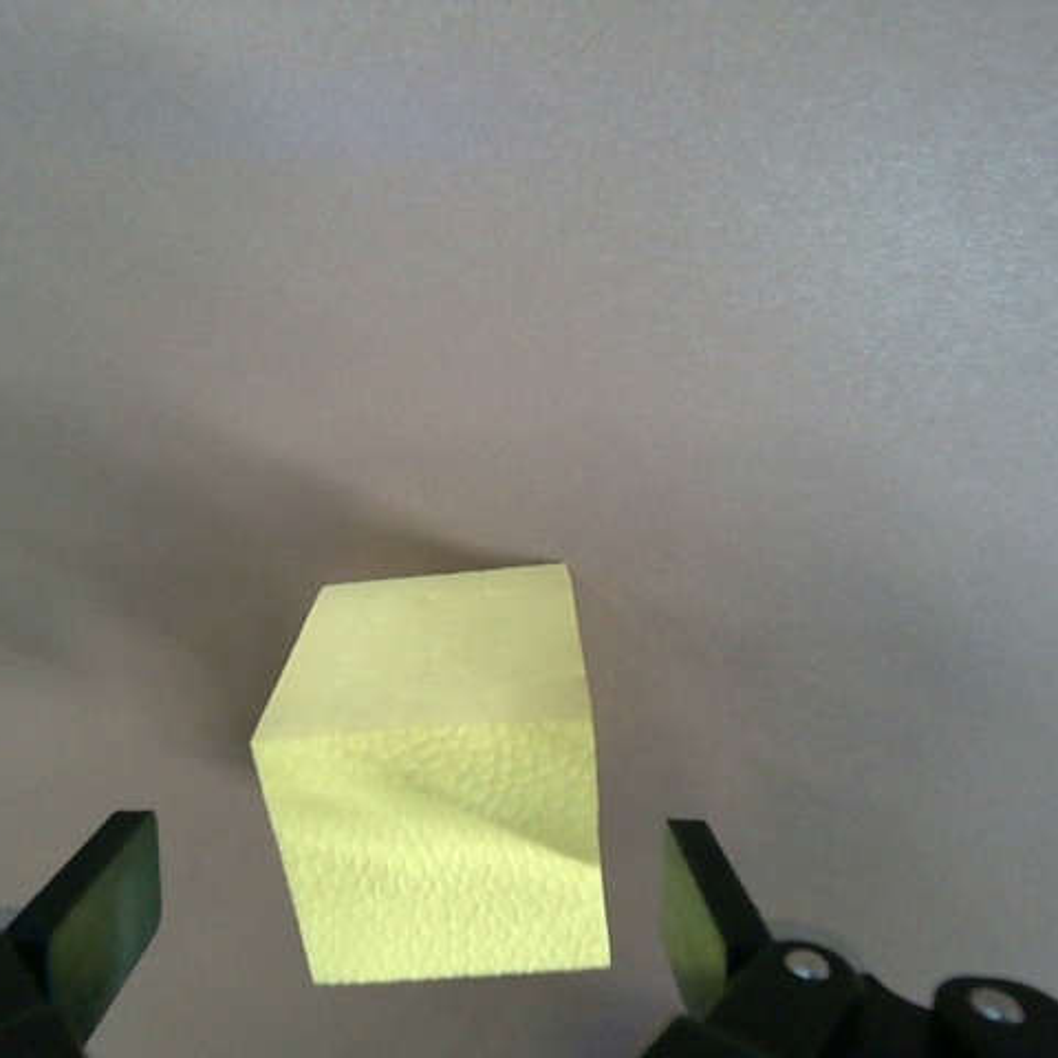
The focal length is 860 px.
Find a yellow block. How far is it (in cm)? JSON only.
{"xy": [426, 743], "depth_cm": 14.6}
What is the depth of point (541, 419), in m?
0.188
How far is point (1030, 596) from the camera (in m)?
0.200
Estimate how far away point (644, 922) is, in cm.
24.1
